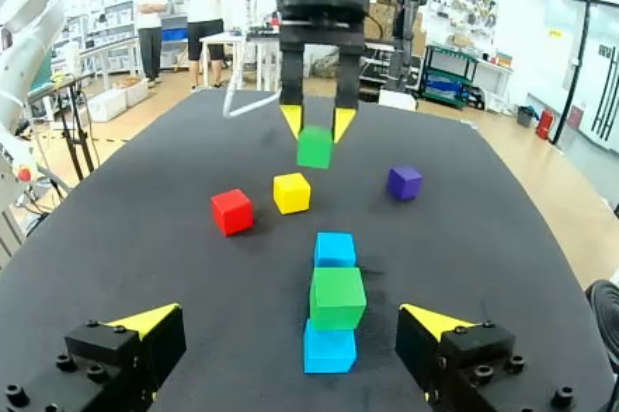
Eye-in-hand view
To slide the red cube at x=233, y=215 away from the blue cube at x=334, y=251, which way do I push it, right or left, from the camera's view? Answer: left
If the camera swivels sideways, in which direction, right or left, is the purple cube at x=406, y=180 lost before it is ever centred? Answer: left
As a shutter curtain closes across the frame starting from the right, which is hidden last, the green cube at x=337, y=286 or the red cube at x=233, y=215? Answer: the red cube
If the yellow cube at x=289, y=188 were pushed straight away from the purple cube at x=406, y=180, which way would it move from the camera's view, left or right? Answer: left
